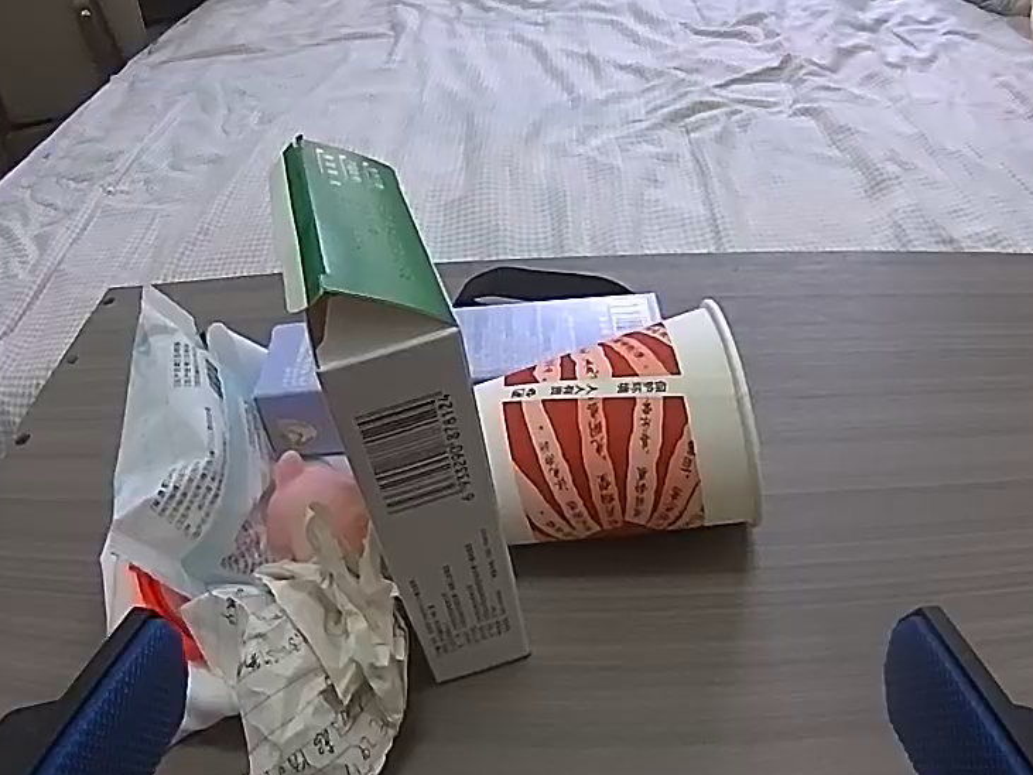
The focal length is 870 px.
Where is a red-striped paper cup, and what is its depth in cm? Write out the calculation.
Position in the image: (625, 432)
Opposite edges: (600, 343), (641, 534)
Size in pixels = sqrt((641 - 600)^2 + (534 - 343)^2) = 195 px
True size ≈ 5.8 cm
Distance = focal length * true size / size in pixels = 870 * 5.8 / 195 = 25.9 cm
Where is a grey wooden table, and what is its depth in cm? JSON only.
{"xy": [1028, 509], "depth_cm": 27.4}
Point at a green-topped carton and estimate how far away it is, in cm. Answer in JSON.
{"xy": [413, 424], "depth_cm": 18.3}
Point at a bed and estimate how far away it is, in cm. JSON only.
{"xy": [604, 99], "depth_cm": 78.3}
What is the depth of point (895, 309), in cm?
36.2
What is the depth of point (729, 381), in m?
0.24
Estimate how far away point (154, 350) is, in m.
0.27
